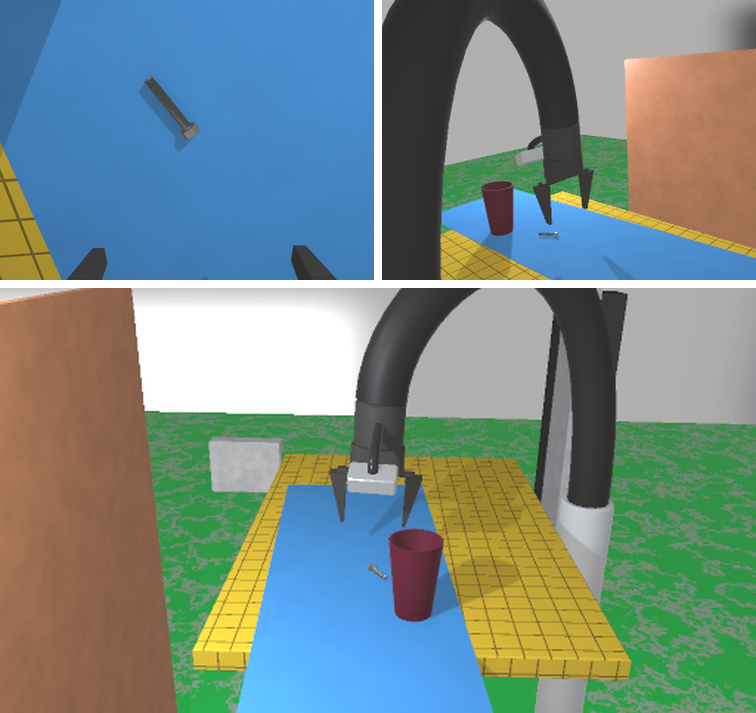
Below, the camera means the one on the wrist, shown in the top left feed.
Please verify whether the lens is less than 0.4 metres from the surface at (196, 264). Yes
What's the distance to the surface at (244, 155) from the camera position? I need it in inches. 6 inches
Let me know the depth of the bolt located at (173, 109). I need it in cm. 14 centimetres
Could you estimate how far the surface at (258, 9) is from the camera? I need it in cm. 13 centimetres
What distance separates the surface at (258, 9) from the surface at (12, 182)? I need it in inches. 7 inches
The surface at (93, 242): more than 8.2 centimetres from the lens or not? Yes
